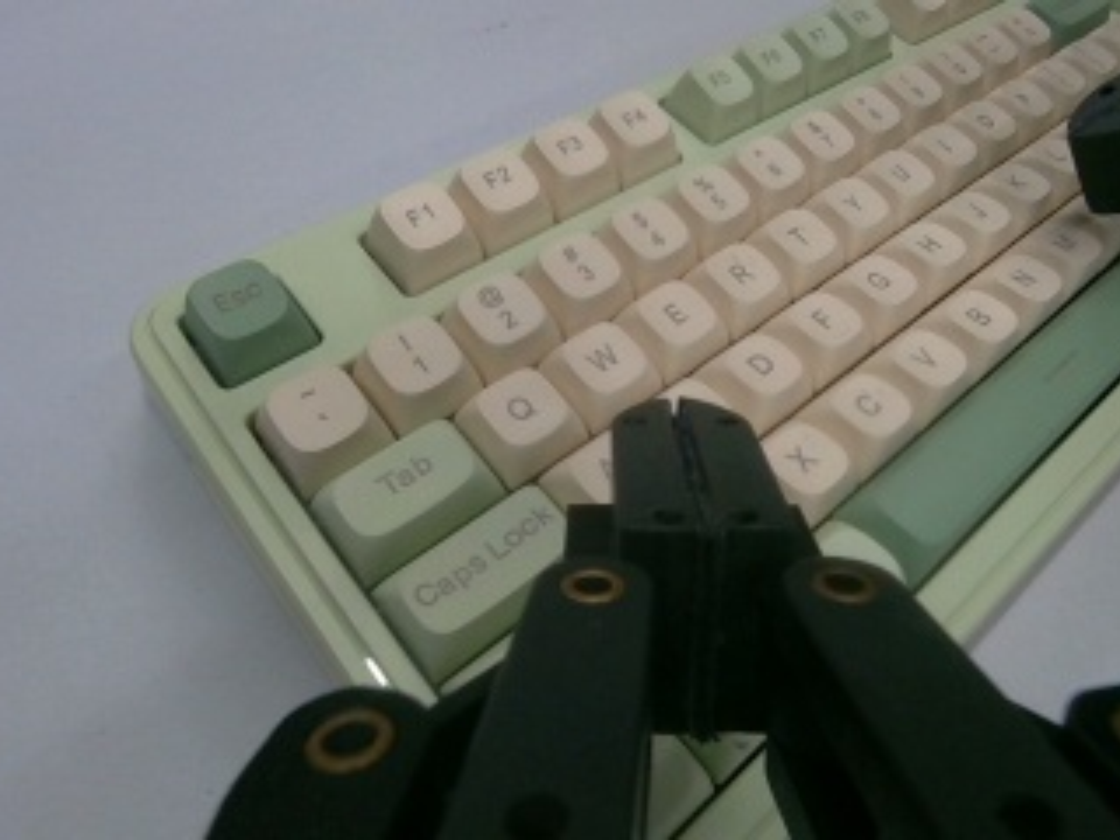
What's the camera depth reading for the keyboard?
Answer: Around 165mm
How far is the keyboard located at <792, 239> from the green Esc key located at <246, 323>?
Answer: Around 111mm
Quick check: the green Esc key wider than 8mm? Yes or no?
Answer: Yes
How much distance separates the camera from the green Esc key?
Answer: Around 132mm
